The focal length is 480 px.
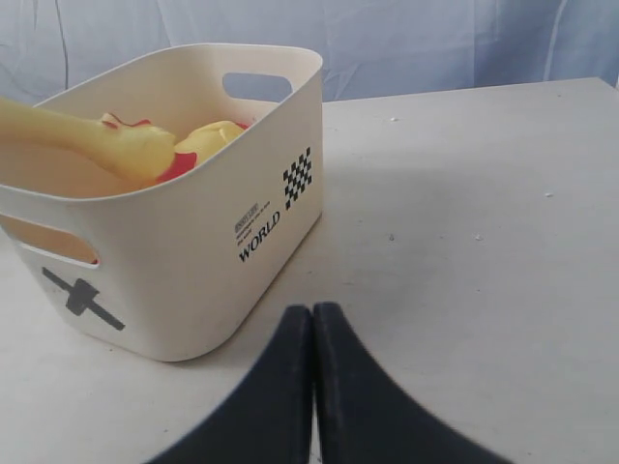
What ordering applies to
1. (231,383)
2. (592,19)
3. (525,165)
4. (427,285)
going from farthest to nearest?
(592,19) → (525,165) → (427,285) → (231,383)

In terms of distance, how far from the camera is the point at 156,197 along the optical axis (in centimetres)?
23.0

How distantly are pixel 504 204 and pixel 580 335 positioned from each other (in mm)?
151

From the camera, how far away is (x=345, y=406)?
73 millimetres

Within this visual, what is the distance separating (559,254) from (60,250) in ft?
1.180

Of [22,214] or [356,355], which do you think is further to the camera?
[22,214]

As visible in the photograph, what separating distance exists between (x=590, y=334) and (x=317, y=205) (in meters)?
0.225

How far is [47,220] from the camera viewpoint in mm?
238

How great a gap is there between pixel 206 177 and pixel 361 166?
0.961ft

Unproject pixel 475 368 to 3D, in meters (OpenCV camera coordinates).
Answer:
(0.105, 0.098, 0.303)

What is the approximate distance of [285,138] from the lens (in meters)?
0.326

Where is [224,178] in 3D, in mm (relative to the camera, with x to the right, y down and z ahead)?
(-47, -19, 268)

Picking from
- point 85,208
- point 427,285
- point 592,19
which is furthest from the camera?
point 592,19

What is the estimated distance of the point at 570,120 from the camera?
0.560 meters

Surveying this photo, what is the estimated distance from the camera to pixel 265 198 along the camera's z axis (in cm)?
32.2

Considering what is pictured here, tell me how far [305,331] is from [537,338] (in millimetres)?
272

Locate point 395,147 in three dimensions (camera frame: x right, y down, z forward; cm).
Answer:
(10.0, -7.6, 55.0)

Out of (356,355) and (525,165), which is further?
(525,165)

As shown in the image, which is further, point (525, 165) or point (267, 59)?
point (525, 165)

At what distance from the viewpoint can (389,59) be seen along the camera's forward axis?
71.0 cm

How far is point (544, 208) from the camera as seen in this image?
1.412 ft

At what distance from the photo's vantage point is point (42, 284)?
12.29 inches

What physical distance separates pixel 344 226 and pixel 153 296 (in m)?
0.205
